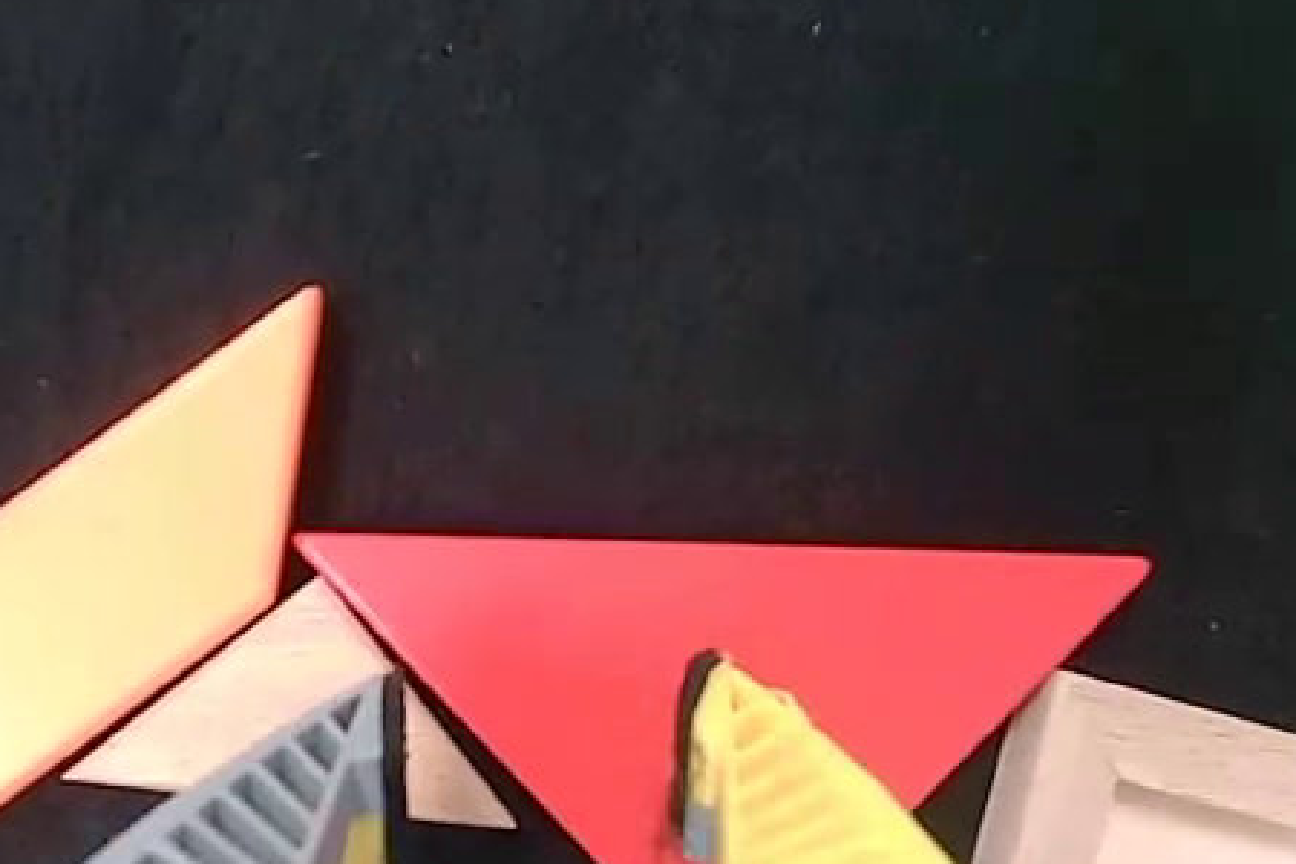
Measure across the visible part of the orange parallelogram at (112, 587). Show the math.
Actual size ≈ 2.5 cm
Opposite edges: (36, 482), (175, 675)
Size in the image = sqrt((175 - 36)^2 + (675 - 482)^2) = 238 px
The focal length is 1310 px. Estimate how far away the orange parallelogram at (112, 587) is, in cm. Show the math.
Distance = focal length * actual size / size in the image = 1310 * 2.5 / 238 = 13.8 cm
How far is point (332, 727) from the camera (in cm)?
11.9
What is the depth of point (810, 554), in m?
0.143
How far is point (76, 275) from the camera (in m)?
0.145
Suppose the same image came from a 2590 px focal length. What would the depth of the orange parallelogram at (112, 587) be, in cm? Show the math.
Distance = focal length * actual size / size in the image = 2590 * 2.5 / 238 = 27.2 cm
